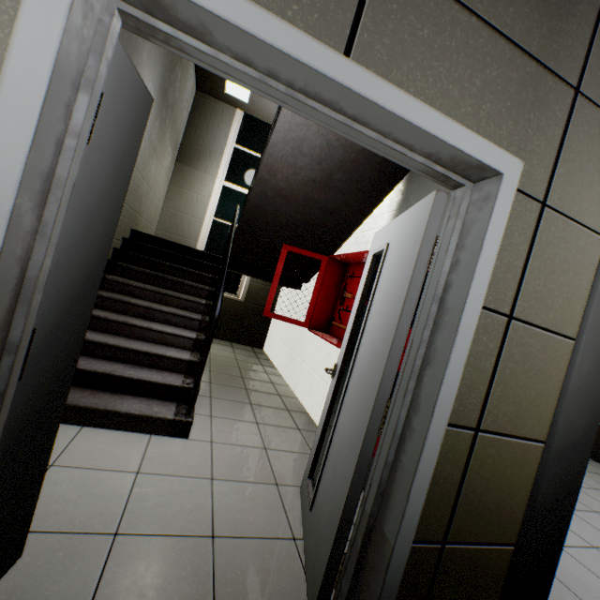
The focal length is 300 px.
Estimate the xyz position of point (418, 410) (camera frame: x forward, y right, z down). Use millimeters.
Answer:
(1199, 474, 440)

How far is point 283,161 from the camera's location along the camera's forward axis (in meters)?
3.33

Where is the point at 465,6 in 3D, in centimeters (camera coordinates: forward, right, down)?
(108, 60, -106)

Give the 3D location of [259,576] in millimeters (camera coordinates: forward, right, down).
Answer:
(1551, -211, 1427)

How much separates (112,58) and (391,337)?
1.47m

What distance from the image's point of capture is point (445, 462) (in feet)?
4.08

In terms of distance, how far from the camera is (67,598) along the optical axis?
48.0 inches

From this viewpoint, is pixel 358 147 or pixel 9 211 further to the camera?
pixel 358 147

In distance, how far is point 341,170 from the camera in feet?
11.0

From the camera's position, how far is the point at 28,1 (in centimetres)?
69

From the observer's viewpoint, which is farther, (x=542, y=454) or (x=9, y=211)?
(x=542, y=454)

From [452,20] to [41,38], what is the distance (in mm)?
1265

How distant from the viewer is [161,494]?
190cm

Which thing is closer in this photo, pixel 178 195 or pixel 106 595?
pixel 106 595

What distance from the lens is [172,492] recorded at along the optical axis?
1940 millimetres

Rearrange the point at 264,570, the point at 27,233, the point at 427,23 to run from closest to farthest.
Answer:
the point at 27,233 → the point at 427,23 → the point at 264,570

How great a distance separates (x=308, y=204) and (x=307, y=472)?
9.78ft

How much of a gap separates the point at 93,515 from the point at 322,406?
2.51m

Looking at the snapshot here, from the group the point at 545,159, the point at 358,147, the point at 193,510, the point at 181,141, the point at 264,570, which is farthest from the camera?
the point at 181,141

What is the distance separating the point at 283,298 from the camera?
683 centimetres

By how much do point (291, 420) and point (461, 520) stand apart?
250 centimetres

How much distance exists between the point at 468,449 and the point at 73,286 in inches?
67.4

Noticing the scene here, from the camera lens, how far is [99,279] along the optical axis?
129 centimetres
